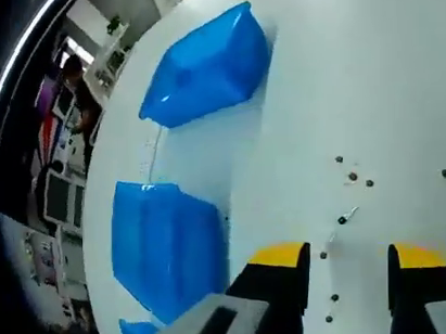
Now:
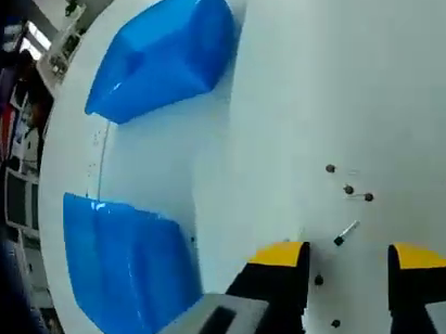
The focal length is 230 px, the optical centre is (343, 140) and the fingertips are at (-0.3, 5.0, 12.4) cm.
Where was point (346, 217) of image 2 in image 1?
[349, 202]
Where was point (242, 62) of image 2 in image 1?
[273, 77]
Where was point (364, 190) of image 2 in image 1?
[366, 177]
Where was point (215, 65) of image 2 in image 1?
[251, 79]
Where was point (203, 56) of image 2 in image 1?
[240, 73]
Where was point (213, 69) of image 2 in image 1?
[249, 82]
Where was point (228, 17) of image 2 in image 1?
[261, 39]
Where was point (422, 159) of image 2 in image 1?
[420, 152]
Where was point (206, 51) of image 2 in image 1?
[243, 68]
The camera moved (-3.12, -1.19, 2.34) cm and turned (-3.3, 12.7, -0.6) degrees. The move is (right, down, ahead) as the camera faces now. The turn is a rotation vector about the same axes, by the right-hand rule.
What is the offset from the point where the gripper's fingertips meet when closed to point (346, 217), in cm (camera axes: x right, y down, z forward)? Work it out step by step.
Same point in image 1: (349, 202)
Lens distortion: small
Corrected for the turn = (349, 202) rotated by (3.3, -12.7, 0.6) degrees = (297, 189)
Parallax in x = 297 - 346 = -49 px
Pixels from centre = 297 - 343 = -46 px
Depth = (focal length * move right - pixels from centre * move ahead) / parallax = (230 * (-3.12) - (-46) * 2.34) / (-49) = (-717.6 - (-107.64)) / (-49) = -609.96 / (-49) = 12.4 cm
Right of the camera: about 0.2 cm
Down from the camera: about 4.3 cm
Offset = (right, down, depth) - fingertips = (0.2, 4.3, 12.4) - (-0.3, 5.0, 12.4) = (0.5, -0.7, 0.0) cm
Would the fingertips close on that exact spot? yes
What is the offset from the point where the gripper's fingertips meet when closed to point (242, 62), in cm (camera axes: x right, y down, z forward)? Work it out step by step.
Same point in image 1: (273, 77)
Lens distortion: too large to triangulate
Depth: about 17.4 cm
Right of the camera: about -8.6 cm
Down from the camera: about -6.7 cm
Offset = (right, down, depth) - fingertips = (-8.6, -6.7, 17.4) - (-0.3, 5.0, 12.4) = (-8.3, -11.7, 5.0) cm
Would the fingertips close on that exact spot? no
